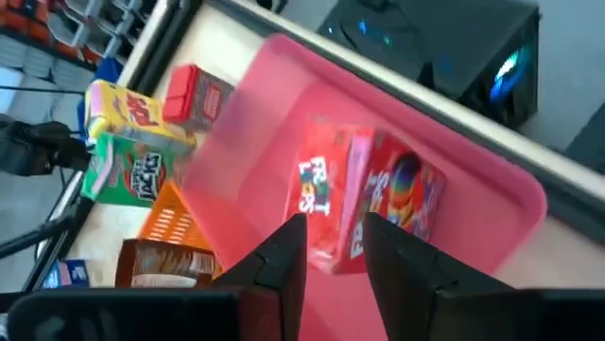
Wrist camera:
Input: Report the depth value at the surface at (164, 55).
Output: Relative to the camera, the surface at (164, 55) sits at a depth of 52.4 cm.
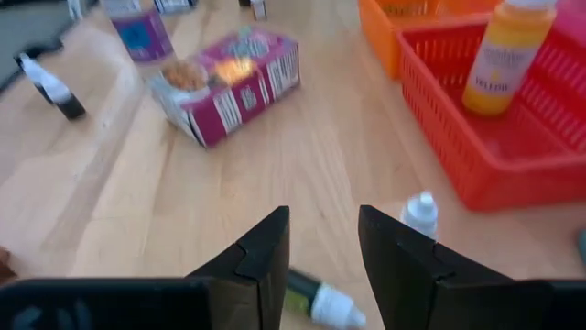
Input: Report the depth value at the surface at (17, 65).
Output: Relative to the camera, the surface at (17, 65) sits at a depth of 40.2 cm.
